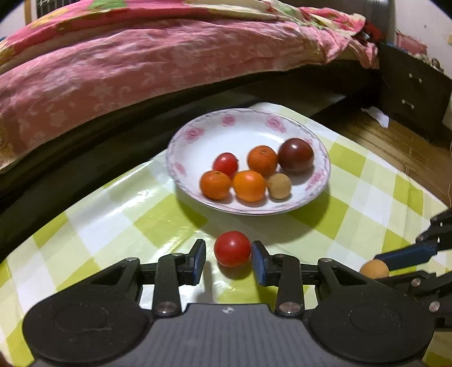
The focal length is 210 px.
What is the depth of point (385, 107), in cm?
101.5
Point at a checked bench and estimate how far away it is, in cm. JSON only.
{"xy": [367, 181], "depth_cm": 23.6}
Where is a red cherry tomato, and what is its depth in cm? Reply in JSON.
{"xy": [232, 249], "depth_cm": 13.8}
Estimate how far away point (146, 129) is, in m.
0.24
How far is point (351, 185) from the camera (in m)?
0.23
